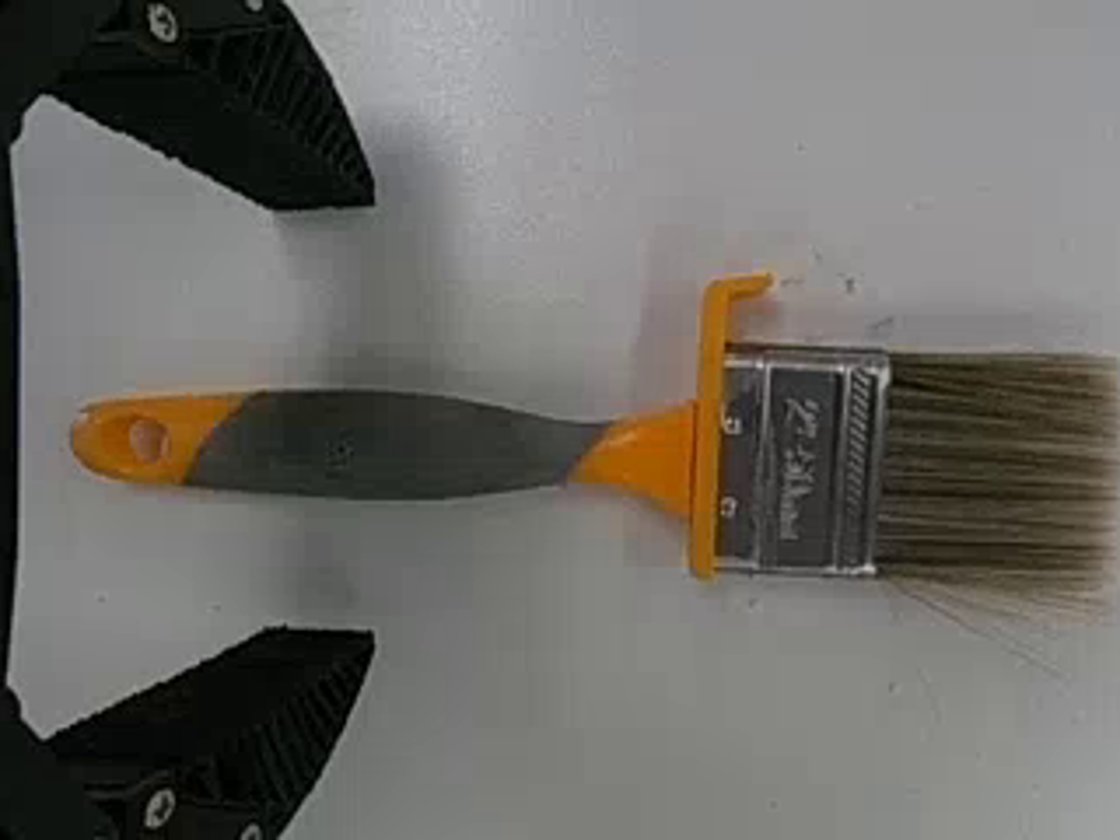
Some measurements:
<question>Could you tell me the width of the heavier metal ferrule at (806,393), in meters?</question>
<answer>From the image, the width of the heavier metal ferrule at (806,393) is estimated at 0.033 meters.</answer>
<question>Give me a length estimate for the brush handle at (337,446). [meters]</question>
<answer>The actual length of the brush handle at (337,446) is close to 0.112 meters.</answer>
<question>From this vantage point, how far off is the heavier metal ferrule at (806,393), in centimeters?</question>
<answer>The heavier metal ferrule at (806,393) is at a depth of 15.9 centimeters.</answer>
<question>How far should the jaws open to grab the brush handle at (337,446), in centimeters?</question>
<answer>The estimated width of the brush handle at (337,446) is 2.3 centimeters.</answer>
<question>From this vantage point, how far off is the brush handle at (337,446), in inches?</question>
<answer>The brush handle at (337,446) has a depth from the camera of 6.3 inches.</answer>
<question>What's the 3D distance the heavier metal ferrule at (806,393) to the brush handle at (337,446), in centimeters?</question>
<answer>Taking depth into account, the heavier metal ferrule at (806,393) and the brush handle at (337,446) are 10.0 centimeters apart.</answer>
